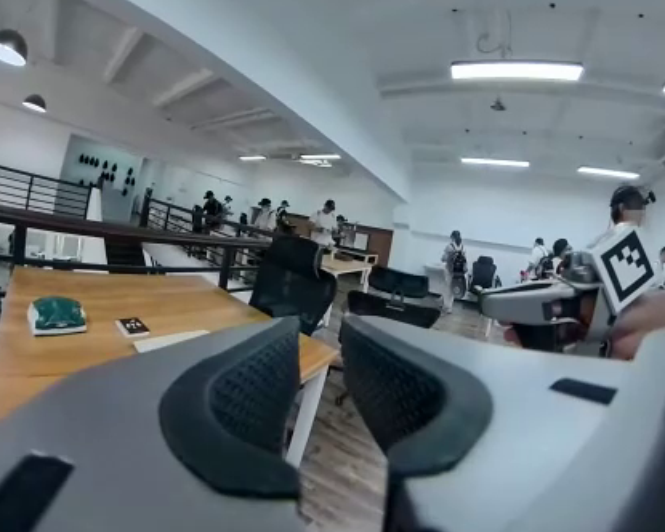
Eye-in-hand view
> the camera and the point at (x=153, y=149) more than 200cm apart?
yep
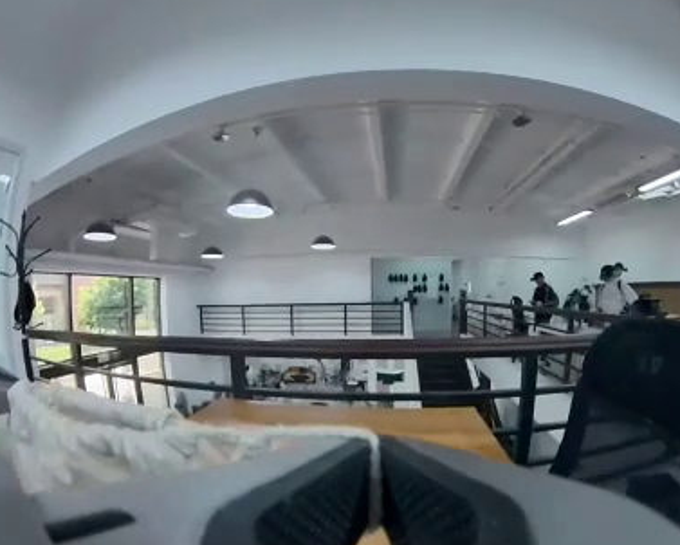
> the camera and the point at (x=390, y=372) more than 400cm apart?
yep
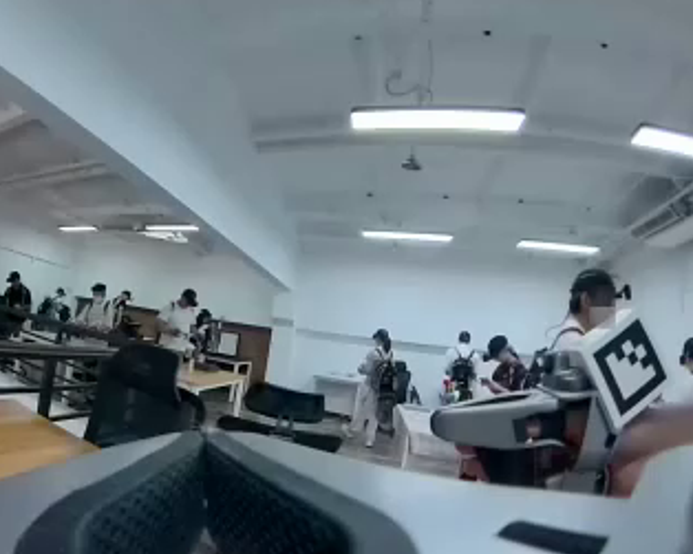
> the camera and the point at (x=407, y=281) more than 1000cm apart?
nope
